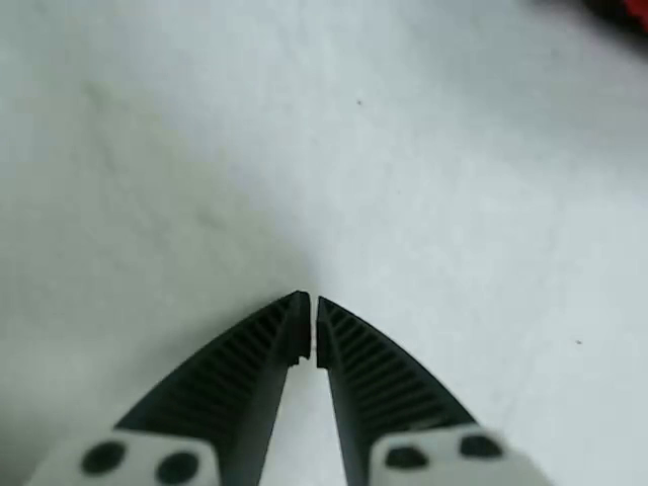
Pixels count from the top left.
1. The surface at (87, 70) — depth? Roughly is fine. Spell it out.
five inches
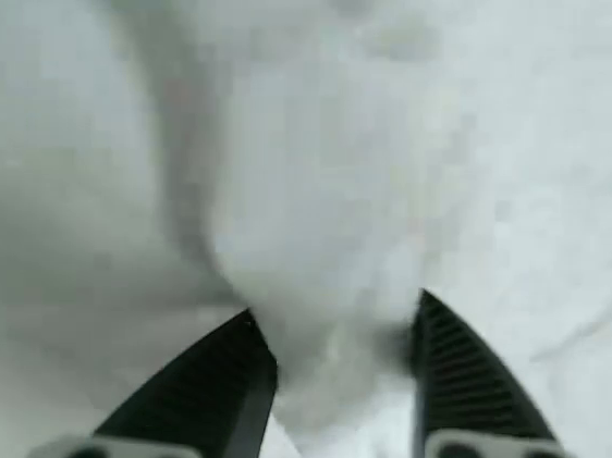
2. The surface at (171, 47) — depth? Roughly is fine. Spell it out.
four inches
